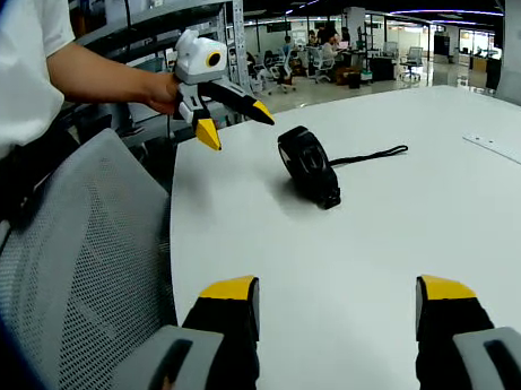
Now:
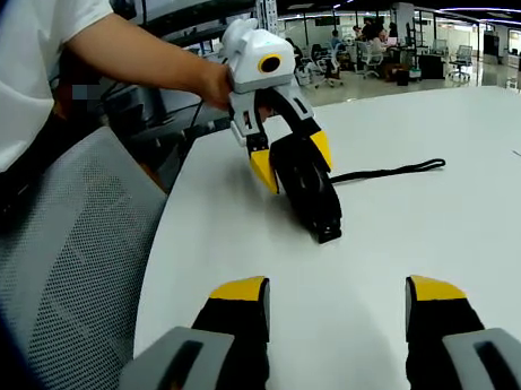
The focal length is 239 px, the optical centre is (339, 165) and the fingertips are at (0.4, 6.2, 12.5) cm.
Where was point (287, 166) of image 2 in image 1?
[295, 156]
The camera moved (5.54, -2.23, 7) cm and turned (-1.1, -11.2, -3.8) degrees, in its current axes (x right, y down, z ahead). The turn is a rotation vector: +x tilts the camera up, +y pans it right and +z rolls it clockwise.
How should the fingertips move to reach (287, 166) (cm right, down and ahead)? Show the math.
Match in image 1: (295, 156)
Lens distortion: small
With the camera's turn undone = (295, 156) rotated by (1.1, 11.2, 3.8) degrees = (343, 150)
Parallax in x = 343 - 287 = 56 px
Pixels from centre = 343 - 339 = 4 px
Depth = (focal length * move right - pixels from centre * move ahead) / parallax = (239 * 5.54 - 4 * 7) / 56 = (1324.06 - 28) / 56 = 1296.06 / 56 = 23.1 cm
Right of the camera = (x - centre x) * depth / focal length = (287 - 339) * 23.1 / 239 = -5.0 cm
Down from the camera = (y - centre y) * depth / focal length = (166 - 165) * 23.1 / 239 = 0.1 cm
Offset = (right, down, depth) - fingertips = (-5.0, 0.1, 23.1) - (0.4, 6.2, 12.5) = (-5.4, -6.1, 10.6) cm
Between the fingers? no
